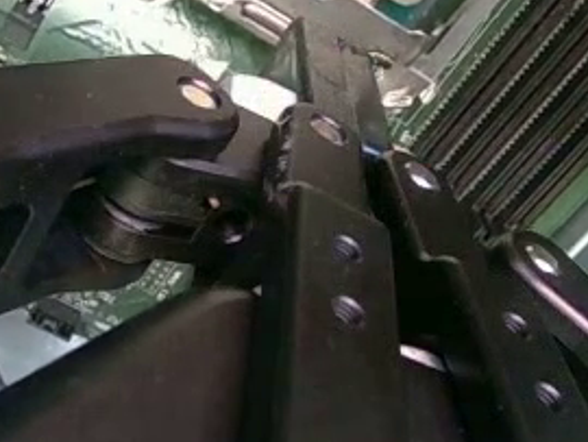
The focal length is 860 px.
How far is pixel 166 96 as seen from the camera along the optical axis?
0.108 m

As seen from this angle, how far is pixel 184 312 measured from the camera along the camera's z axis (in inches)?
3.28

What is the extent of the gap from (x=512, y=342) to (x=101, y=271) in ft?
0.163

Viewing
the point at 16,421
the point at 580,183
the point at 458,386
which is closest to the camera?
the point at 16,421

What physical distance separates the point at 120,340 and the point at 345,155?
0.174 ft

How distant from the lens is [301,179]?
107 mm

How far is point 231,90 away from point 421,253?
43 millimetres

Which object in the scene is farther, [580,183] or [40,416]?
[580,183]

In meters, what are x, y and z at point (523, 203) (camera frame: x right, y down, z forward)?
(0.057, -0.005, 0.217)

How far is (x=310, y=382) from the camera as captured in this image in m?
0.073

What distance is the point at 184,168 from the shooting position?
0.108m

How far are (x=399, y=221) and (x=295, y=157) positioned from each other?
0.65 inches

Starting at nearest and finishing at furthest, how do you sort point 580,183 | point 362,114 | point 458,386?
1. point 458,386
2. point 362,114
3. point 580,183

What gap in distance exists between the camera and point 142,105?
103 mm

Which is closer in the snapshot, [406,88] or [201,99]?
[201,99]

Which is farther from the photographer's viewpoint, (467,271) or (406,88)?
(406,88)

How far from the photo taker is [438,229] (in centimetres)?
11.4

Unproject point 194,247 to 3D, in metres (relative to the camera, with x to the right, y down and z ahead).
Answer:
(-0.013, 0.003, 0.116)

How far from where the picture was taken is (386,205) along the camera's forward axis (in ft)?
0.398

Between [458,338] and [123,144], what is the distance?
4.3cm

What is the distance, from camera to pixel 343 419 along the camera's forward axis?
0.072m

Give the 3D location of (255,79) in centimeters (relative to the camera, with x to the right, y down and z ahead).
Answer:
(-0.6, -2.3, 13.8)
